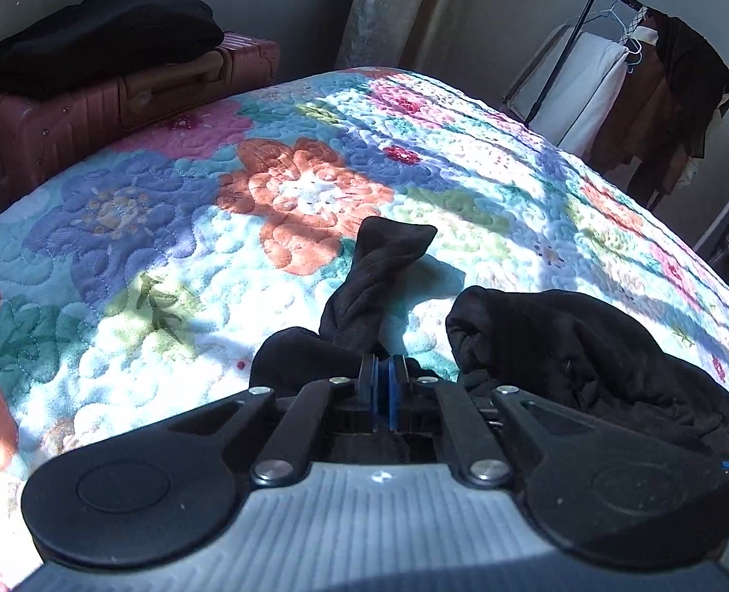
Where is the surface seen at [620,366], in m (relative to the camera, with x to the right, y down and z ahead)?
(0.198, 0.058, 0.233)

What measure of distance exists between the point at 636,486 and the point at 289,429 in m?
0.073

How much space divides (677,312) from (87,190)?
72.0 cm

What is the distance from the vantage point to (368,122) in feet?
1.512

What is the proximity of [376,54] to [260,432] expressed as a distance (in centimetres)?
104.9

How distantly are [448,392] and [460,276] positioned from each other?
21.8 centimetres

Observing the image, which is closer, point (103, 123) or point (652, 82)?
point (103, 123)

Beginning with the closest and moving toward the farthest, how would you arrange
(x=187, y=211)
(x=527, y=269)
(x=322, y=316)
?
(x=322, y=316), (x=187, y=211), (x=527, y=269)

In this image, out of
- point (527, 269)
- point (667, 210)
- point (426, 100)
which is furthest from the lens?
point (667, 210)

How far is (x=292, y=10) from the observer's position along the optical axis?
0.730 meters

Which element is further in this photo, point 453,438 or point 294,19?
point 294,19

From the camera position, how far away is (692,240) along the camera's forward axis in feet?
3.142

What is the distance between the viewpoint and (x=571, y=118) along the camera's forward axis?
83.4 cm

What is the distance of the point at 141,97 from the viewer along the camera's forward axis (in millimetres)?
303

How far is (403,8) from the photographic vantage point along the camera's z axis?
2.521 ft

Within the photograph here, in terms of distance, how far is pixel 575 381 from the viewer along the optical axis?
0.231m

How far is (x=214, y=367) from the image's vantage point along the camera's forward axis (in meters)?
0.195

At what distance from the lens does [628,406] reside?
23.1cm

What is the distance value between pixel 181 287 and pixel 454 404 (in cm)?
19.5

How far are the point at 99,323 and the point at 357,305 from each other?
16.6cm

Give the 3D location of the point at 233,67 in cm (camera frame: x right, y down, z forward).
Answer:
(-18.4, -30.9, 41.2)

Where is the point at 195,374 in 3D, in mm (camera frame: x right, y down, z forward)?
(-95, 45, 190)
